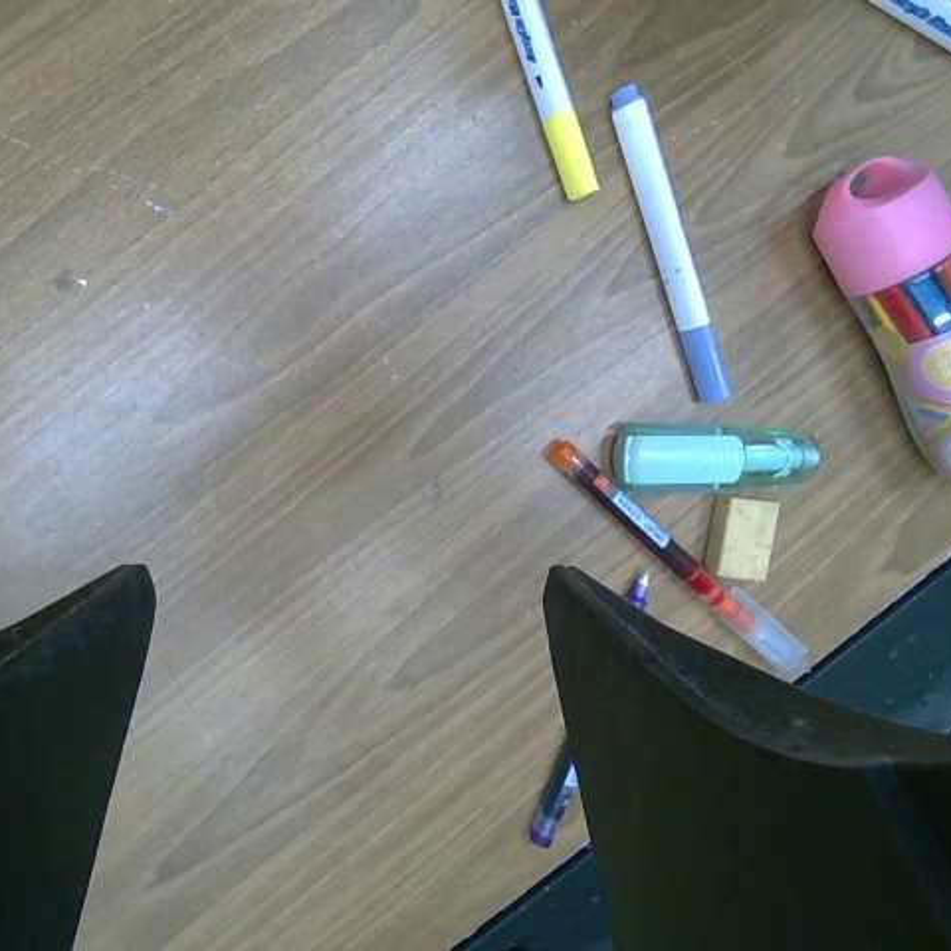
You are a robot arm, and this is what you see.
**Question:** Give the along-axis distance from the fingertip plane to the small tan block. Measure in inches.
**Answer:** 3.9 inches

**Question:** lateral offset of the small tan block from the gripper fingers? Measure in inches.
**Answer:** right by 5.9 inches

